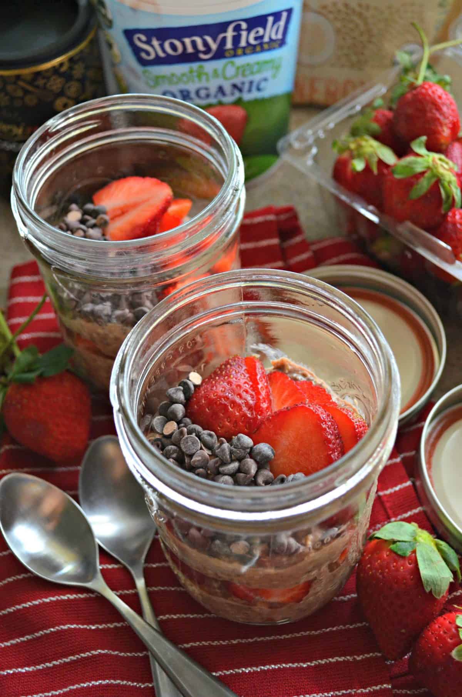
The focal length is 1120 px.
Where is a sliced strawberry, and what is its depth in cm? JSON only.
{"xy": [301, 439], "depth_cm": 30.8}
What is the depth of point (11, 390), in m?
0.370
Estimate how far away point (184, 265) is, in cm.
34.5
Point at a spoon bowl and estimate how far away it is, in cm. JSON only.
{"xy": [115, 502], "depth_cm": 35.6}
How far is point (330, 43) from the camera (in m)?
0.448
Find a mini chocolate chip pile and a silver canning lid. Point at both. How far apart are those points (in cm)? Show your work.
Mini chocolate chip pile: at (207, 444), depth ≈ 31.2 cm
Silver canning lid: at (401, 296), depth ≈ 40.2 cm
Gap across the image ≈ 8.1 cm
Depth gap = 40.2 - 31.2 = 9.0 cm
Distance = √(gap across the image² + depth gap²) = √(8.1² + 9.0²) = 12.1 cm
